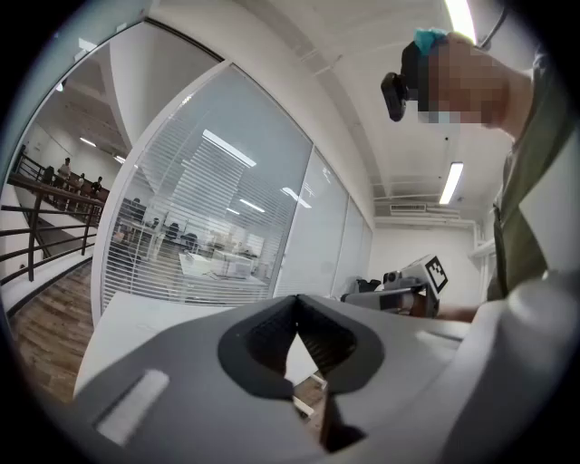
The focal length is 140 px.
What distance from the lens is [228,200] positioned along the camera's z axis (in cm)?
77.3

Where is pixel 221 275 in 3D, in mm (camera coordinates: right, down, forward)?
(-417, 273, 741)

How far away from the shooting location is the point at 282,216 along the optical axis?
1.063 metres

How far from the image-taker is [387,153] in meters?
1.961

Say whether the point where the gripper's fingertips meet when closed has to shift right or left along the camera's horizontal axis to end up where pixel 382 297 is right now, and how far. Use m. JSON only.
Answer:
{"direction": "right", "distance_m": 0.115}

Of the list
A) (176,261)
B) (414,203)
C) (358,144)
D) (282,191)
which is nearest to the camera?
(176,261)

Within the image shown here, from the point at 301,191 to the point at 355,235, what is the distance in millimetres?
1592

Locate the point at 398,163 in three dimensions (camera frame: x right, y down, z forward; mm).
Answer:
(2014, -1264, 2043)

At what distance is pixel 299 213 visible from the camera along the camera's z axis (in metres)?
1.190

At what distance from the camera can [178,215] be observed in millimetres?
576

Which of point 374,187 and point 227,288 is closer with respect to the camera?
point 227,288

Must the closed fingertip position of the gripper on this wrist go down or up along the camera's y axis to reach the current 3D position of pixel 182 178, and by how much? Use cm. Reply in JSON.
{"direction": "up", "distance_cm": 32.5}

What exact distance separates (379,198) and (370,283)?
6.850 ft

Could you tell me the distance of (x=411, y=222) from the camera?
106.89 inches

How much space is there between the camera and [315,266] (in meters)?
1.425

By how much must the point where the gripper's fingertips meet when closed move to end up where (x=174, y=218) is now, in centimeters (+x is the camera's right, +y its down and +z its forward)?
(-59.8, -11.1, 45.4)

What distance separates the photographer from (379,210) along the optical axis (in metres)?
3.347

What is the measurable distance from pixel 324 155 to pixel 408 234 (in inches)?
127.04

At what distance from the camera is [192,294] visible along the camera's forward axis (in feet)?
1.993

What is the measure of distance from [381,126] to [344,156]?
2.626 ft

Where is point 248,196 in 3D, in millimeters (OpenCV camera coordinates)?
(-282, -225, 862)

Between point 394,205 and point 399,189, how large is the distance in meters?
0.396

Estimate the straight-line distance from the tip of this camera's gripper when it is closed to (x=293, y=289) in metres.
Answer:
1.177

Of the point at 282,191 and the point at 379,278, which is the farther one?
the point at 379,278

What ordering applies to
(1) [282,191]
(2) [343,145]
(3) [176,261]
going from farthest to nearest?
1. (2) [343,145]
2. (1) [282,191]
3. (3) [176,261]

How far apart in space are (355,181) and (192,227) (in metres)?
2.385
